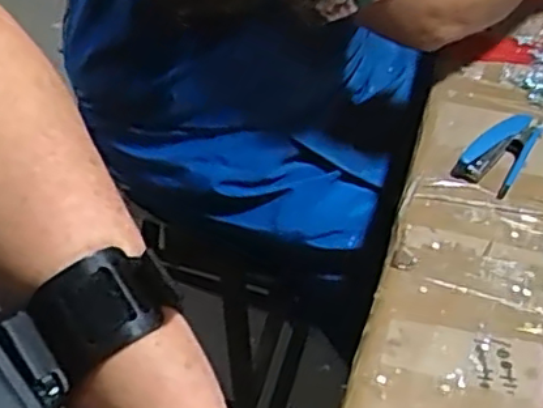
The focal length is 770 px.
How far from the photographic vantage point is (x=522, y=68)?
842mm

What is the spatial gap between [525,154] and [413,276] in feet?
0.622

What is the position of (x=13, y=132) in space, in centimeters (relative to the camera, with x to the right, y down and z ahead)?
(-9.5, -2.6, 28.3)

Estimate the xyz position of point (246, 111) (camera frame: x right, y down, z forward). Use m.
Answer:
(-0.026, -0.094, 0.783)

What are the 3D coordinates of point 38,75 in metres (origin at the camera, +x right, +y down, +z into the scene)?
(-0.091, -0.050, 0.298)

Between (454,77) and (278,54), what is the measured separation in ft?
0.654

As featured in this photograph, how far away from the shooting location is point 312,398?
138.4 centimetres

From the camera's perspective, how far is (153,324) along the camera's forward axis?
10.57 inches

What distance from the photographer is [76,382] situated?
27.2 centimetres

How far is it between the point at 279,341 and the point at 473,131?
0.810 metres

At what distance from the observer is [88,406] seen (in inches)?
10.72

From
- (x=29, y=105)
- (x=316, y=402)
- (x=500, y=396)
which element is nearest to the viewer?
(x=29, y=105)

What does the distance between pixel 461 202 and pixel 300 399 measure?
0.789 metres

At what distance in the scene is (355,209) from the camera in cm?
86.2

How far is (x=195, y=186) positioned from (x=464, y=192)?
0.961ft

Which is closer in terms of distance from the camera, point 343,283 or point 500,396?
point 500,396

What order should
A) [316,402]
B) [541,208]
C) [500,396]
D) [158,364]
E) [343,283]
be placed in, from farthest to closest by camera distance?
[316,402] → [343,283] → [541,208] → [500,396] → [158,364]

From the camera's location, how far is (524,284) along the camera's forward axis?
0.642 metres

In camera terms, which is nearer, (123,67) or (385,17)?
(385,17)

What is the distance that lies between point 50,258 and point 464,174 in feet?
1.684

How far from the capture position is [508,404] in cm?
56.5

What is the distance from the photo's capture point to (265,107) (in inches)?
31.26

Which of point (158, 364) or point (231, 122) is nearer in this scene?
point (158, 364)
